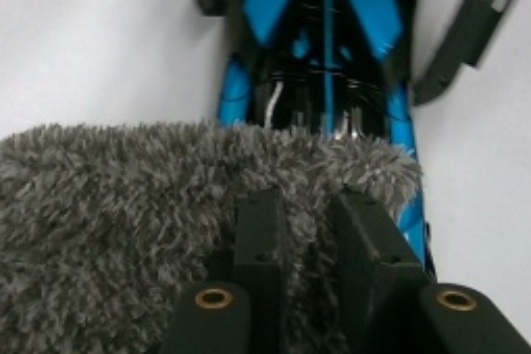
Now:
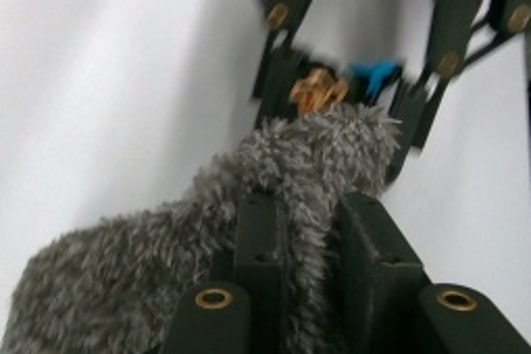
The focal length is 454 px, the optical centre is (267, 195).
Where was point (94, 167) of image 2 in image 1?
[162, 11]
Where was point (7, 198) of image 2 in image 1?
[63, 20]
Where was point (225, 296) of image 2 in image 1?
on the gripper
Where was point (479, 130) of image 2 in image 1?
out of view
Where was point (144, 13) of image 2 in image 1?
out of view
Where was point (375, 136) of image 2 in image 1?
moved
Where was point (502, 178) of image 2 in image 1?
out of view
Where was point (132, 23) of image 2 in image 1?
out of view
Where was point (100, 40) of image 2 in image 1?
out of view
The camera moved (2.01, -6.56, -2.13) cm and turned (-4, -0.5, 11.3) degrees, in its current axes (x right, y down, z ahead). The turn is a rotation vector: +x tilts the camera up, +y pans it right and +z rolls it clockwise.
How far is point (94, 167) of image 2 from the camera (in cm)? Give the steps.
Same point in image 1: (162, 11)
Lens distortion: small
Corrected for the turn = (162, 11) rotated by (4, 0.5, -11.3) degrees = (125, -2)
Disparity in y = -2 - 167 = -169 px
Pixels from centre = -2 - 195 = -197 px
Depth = (focal length × move down - pixels from centre × move ahead) / disparity = (454 × (-6.56) - (-197) × (-2.13)) / (-169) = (-2978.24 - 419.61) / (-169) = -3397.85 / (-169) = 20.1 cm
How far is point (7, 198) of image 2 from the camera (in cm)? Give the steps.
Same point in image 1: (63, 20)
Lens distortion: small
Corrected for the turn = (63, 20) rotated by (4, 0.5, -11.3) degrees = (28, 28)
Disparity in y = 28 - 198 = -170 px
Pixels from centre = 28 - 195 = -167 px
Depth = (focal length × move down - pixels from centre × move ahead) / disparity = (454 × (-6.56) - (-167) × (-2.13)) / (-170) = (-2978.24 - 355.71) / (-170) = -3333.95 / (-170) = 19.6 cm
